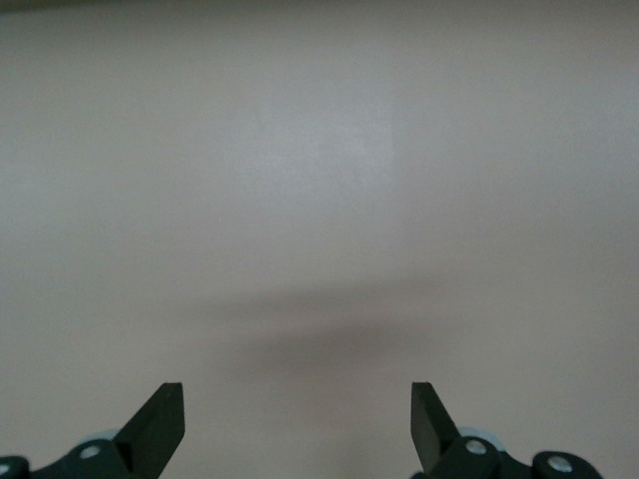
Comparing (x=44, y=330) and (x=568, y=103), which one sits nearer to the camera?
(x=568, y=103)

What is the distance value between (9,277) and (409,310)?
62.3 cm

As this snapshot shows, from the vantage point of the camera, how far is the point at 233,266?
1.944 feet

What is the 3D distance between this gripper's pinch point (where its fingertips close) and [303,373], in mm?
465

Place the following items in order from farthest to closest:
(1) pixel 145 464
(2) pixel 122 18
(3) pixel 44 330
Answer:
(3) pixel 44 330 > (2) pixel 122 18 > (1) pixel 145 464

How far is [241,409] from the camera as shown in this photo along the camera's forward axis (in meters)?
0.612

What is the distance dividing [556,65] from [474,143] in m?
0.162

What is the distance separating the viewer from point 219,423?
0.614 m

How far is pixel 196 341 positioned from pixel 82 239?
23.4 centimetres

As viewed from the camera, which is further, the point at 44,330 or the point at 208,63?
the point at 44,330

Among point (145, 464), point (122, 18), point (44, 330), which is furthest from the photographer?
point (44, 330)

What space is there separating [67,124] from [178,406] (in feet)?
1.941

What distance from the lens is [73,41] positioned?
1.849ft

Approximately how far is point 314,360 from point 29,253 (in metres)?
0.471

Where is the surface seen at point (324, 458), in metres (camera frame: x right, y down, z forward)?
(0.004, 0.346, 0.619)

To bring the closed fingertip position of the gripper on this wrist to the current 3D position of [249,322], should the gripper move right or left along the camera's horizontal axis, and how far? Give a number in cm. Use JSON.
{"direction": "left", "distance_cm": 10.4}

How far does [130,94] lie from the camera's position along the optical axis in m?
0.570

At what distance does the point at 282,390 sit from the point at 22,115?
0.574 metres

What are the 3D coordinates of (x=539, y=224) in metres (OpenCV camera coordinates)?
(0.329, -0.030, 0.583)

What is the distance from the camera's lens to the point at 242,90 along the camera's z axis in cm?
56.9

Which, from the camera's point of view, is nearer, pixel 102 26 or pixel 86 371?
pixel 102 26

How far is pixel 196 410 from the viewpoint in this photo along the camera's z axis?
613 millimetres

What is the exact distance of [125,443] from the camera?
114mm

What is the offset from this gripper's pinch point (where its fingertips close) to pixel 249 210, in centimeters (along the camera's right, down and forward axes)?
(-10.1, -11.3, 42.0)

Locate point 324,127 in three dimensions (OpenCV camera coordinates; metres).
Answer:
(0.004, -0.173, 0.573)

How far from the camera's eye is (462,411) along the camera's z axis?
23.99 inches

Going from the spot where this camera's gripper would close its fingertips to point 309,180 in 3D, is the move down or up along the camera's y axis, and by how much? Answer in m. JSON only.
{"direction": "up", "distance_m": 0.158}
